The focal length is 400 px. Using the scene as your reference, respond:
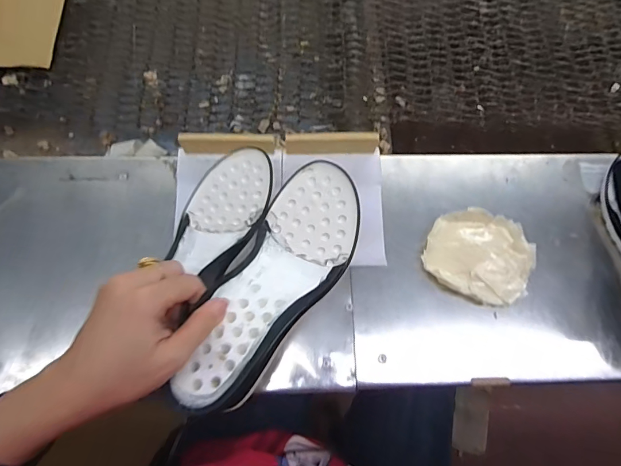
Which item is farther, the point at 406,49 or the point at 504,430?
the point at 504,430

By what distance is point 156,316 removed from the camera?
271 millimetres

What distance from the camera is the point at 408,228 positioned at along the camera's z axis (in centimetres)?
46.0

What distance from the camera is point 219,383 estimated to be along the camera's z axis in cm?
29.2

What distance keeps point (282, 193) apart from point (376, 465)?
360 millimetres

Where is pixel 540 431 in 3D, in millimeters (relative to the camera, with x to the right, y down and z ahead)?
(627, 541, 1103)

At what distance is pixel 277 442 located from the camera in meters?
0.47

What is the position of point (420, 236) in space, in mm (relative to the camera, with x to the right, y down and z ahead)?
(124, 4, 456)

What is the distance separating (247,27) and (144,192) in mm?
306

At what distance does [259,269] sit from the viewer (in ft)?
1.16

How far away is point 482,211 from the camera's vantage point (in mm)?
455

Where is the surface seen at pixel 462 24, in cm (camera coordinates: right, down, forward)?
(22.4, -30.8, 59.8)

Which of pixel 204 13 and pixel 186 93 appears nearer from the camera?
pixel 186 93

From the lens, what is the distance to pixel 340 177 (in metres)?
0.39

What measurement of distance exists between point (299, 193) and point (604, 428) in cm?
124.4

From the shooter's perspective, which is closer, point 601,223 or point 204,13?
point 601,223

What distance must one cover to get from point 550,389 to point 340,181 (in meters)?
1.07

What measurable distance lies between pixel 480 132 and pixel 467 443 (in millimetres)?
720

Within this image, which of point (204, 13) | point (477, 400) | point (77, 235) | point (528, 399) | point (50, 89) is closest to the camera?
point (77, 235)

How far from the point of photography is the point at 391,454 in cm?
51.1

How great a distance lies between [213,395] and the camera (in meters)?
0.29

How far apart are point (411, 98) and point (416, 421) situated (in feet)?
1.41

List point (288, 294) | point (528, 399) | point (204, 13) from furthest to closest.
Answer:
1. point (528, 399)
2. point (204, 13)
3. point (288, 294)
